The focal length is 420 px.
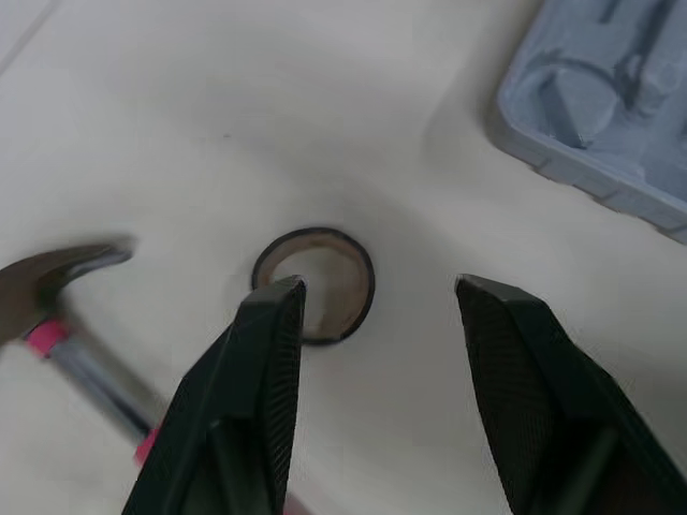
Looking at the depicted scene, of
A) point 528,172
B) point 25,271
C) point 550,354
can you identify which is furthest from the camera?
point 528,172

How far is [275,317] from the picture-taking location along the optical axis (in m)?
0.074

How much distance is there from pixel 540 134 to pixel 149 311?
151 mm

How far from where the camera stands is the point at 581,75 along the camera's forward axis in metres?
0.159

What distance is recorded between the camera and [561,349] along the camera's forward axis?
0.211 feet

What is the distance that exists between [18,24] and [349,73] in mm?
147

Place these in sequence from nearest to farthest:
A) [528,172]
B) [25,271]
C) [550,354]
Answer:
1. [550,354]
2. [25,271]
3. [528,172]

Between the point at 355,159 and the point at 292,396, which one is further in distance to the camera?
the point at 355,159

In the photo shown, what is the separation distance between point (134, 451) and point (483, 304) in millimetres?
122

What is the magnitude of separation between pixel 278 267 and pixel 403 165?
0.198 ft

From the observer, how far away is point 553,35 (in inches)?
6.38

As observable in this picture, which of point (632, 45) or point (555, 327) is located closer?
point (555, 327)

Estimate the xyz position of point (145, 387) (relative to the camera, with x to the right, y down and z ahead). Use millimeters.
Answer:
(-67, 44, 141)

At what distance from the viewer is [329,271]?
0.491ft

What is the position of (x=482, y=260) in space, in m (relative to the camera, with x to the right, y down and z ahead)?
(0.049, 0.001, 0.150)

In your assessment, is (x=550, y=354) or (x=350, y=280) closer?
(x=550, y=354)

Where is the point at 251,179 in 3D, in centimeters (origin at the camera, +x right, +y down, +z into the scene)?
(-3.5, -2.9, 16.0)

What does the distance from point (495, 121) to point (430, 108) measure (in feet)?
0.082

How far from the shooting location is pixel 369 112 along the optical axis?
0.165 m

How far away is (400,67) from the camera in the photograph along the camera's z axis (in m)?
0.168

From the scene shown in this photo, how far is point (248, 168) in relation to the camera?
16.1 centimetres

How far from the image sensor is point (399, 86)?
0.167 metres

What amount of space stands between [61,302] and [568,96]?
20.1 centimetres
